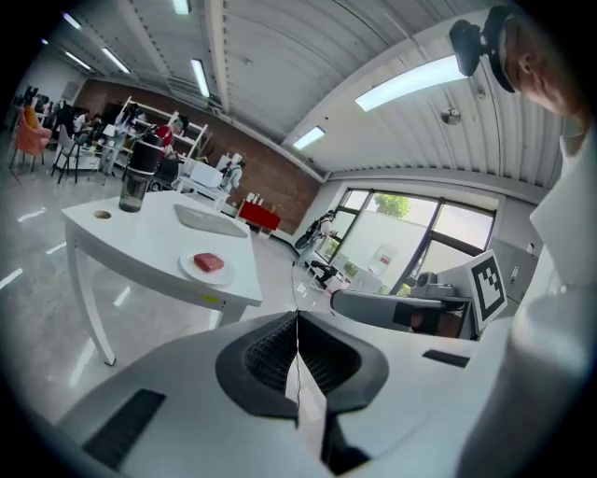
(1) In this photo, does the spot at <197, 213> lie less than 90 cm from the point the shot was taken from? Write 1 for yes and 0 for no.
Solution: 1
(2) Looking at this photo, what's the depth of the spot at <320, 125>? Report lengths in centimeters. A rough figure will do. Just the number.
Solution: 236
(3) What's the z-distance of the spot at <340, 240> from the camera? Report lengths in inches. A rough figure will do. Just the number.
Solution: 136
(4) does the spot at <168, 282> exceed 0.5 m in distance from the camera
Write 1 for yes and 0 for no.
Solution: 0
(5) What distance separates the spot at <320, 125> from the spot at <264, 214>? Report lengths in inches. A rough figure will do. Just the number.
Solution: 103
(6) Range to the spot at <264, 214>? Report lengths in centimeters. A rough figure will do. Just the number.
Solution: 391
